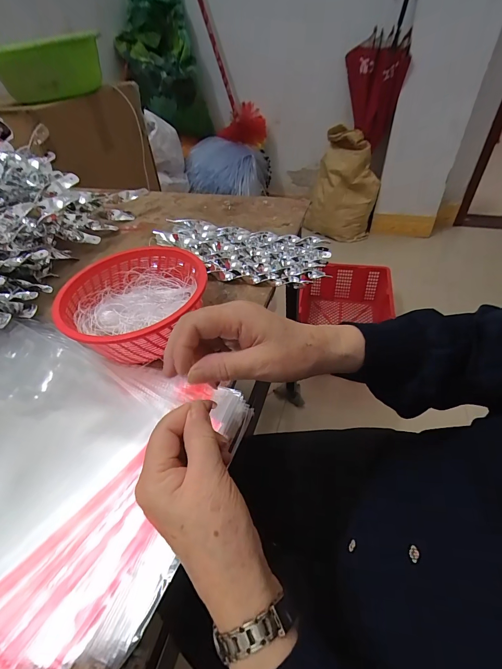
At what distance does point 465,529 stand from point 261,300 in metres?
0.356

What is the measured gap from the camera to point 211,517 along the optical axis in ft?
0.626

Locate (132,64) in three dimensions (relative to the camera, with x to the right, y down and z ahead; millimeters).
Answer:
(-536, -1216, 1452)

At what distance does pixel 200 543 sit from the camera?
184mm

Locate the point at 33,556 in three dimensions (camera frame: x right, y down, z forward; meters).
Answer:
(-0.174, 0.178, 0.259)

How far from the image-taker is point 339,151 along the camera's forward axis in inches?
67.07

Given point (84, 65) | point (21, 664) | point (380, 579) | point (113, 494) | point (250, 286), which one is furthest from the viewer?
point (84, 65)

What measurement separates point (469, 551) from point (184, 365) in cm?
33.4

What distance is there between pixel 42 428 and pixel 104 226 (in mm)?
450

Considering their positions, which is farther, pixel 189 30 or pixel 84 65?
pixel 189 30

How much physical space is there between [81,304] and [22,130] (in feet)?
2.193

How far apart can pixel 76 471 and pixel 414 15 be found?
2.130 metres

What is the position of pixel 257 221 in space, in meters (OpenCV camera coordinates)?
(0.013, -0.228, 0.649)

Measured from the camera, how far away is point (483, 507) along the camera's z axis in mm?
328

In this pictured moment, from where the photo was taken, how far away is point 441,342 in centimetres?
29.6

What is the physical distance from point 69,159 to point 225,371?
0.986 meters

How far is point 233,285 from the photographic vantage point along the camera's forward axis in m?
0.502

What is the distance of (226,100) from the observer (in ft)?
5.425

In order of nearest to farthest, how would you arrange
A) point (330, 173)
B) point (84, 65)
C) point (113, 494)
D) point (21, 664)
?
point (21, 664) → point (113, 494) → point (84, 65) → point (330, 173)

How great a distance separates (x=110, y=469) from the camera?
310 millimetres

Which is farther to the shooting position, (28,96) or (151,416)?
(28,96)

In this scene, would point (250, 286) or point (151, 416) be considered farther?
point (250, 286)

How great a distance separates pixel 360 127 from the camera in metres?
1.584
